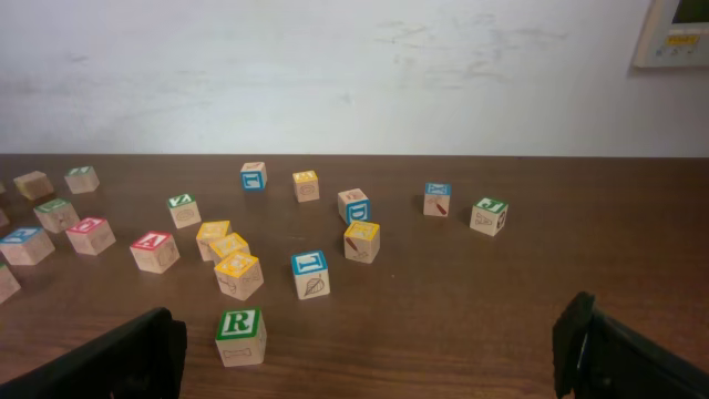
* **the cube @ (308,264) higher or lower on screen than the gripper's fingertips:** higher
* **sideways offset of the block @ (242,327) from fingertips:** left by 3.3 inches
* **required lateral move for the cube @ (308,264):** left
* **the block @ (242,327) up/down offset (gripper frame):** down by 5.2 inches
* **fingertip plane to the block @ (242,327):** 5.4 inches
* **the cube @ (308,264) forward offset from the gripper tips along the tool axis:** 8.1 inches
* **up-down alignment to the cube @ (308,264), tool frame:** down by 4.9 inches
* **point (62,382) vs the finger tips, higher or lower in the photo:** lower
